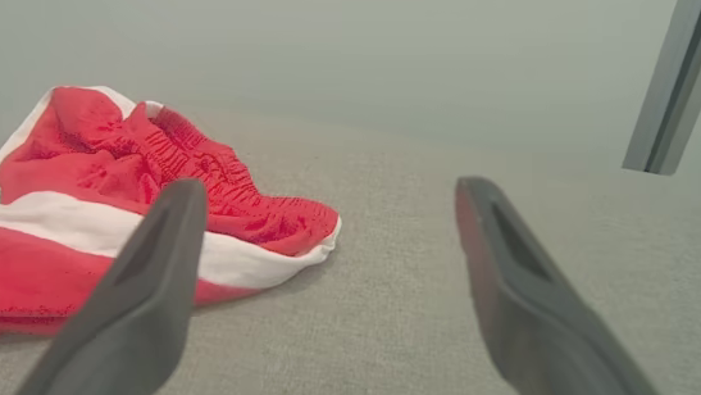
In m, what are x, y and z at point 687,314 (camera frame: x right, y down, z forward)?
(0.174, 0.061, 0.331)

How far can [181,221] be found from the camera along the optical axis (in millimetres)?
91

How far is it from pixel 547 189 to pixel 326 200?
163 mm

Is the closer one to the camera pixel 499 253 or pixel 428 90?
pixel 499 253

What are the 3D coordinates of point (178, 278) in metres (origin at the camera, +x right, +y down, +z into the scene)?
(-0.023, 0.011, 0.085)

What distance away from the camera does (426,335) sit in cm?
29.9

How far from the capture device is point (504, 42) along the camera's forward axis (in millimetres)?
751

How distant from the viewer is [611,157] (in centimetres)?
80.6

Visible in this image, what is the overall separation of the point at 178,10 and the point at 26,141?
44.4 cm

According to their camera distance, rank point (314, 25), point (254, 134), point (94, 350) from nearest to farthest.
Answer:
point (94, 350)
point (254, 134)
point (314, 25)

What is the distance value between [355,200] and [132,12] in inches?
21.57

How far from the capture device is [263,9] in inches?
30.46

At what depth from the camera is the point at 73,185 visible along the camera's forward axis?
332mm

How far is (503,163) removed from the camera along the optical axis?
48.6cm

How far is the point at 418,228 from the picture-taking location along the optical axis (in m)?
0.38

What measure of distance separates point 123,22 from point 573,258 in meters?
0.67

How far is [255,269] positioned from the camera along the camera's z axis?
0.30 m

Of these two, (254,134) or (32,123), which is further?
(254,134)

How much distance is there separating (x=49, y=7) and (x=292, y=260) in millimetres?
693

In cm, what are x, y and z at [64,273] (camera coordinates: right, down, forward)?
(-12.5, 3.3, 27.5)

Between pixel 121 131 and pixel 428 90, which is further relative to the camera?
pixel 428 90

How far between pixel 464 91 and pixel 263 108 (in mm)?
265

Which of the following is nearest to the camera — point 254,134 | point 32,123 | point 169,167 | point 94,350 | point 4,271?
point 94,350
